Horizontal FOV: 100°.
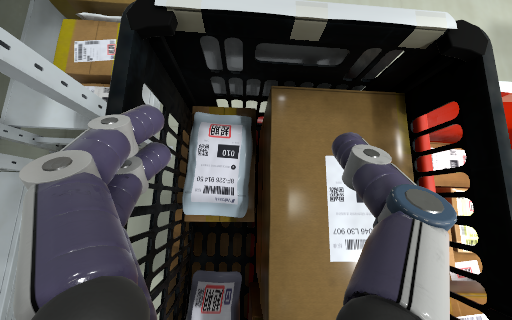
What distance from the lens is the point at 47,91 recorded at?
0.380 metres

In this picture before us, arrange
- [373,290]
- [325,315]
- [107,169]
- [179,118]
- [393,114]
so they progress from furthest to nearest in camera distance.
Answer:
[179,118] > [393,114] > [325,315] > [107,169] > [373,290]

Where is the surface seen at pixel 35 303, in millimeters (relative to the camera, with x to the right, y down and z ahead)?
(-37, 24, 36)

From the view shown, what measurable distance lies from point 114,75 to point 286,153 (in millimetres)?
203

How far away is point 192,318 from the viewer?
0.352 metres

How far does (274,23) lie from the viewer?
213 mm

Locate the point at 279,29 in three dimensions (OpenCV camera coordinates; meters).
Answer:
(0.024, -0.134, 0.221)

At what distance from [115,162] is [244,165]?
0.253 metres

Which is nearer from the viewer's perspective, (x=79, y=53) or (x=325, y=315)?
(x=325, y=315)

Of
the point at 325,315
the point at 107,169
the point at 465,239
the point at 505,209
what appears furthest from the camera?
the point at 465,239

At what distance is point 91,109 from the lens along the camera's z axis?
0.463 metres

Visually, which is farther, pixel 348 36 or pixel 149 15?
pixel 348 36

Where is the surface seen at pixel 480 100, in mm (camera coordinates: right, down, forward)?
(225, -60, 215)

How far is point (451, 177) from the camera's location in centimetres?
52.7

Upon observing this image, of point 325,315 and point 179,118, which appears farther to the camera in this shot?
point 179,118

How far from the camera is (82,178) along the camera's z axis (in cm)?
6.2

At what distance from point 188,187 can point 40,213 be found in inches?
11.12

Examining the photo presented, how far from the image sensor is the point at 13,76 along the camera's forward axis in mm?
334

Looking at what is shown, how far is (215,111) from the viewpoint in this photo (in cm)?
38.2

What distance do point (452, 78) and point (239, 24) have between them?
24.9 centimetres

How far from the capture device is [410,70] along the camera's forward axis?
286 millimetres
